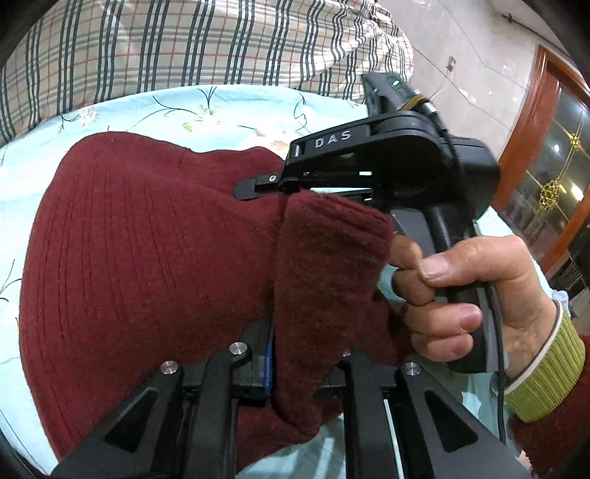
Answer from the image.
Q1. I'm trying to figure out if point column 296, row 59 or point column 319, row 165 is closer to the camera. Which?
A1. point column 319, row 165

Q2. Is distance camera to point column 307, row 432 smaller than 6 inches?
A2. yep

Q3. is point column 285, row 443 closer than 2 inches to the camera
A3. nope

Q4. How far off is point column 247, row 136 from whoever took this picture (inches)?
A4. 9.5

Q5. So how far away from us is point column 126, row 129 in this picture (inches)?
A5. 7.5

